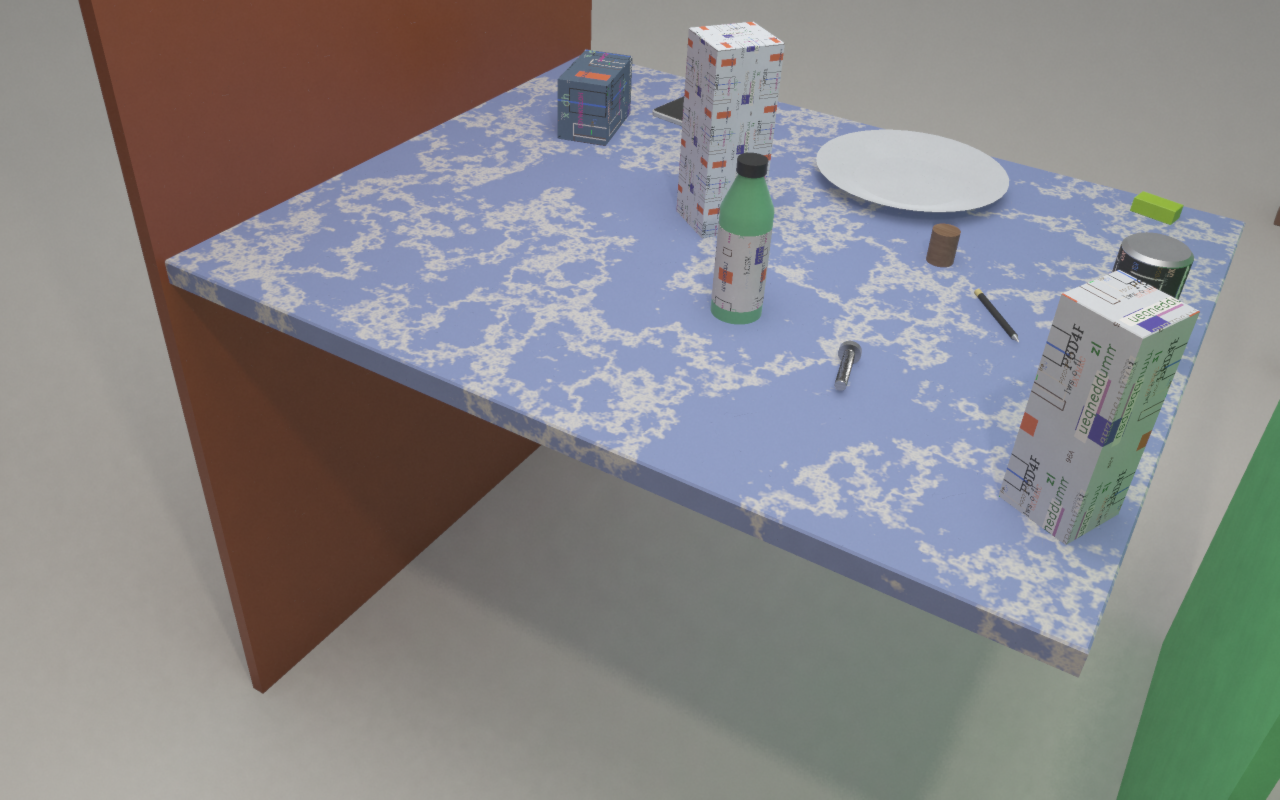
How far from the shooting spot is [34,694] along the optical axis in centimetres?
160.4

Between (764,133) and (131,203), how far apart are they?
68.2cm

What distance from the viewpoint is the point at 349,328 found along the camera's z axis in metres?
1.111

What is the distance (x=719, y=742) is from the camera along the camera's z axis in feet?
5.211

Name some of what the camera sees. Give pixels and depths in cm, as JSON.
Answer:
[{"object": "box", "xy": [724, 114], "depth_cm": 120.9}, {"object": "cylinder", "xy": [943, 245], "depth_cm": 124.7}]

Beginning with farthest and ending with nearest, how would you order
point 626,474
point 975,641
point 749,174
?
1. point 975,641
2. point 749,174
3. point 626,474

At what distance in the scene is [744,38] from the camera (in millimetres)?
1193

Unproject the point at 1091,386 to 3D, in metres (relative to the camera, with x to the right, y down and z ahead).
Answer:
(0.338, -0.010, 0.831)

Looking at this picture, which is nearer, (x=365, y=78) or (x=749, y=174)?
(x=749, y=174)

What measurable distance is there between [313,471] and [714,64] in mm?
793

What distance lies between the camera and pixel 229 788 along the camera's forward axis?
4.908 feet

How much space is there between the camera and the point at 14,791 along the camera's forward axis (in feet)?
4.851

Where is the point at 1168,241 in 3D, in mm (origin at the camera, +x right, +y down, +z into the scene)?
(511, -153, 1074)

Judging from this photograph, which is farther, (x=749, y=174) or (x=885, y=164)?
(x=885, y=164)

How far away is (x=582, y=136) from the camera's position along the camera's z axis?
1491mm

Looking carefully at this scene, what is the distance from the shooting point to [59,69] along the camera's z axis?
11.529 feet

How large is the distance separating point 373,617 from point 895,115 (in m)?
2.473

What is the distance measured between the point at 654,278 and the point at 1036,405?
0.470 metres
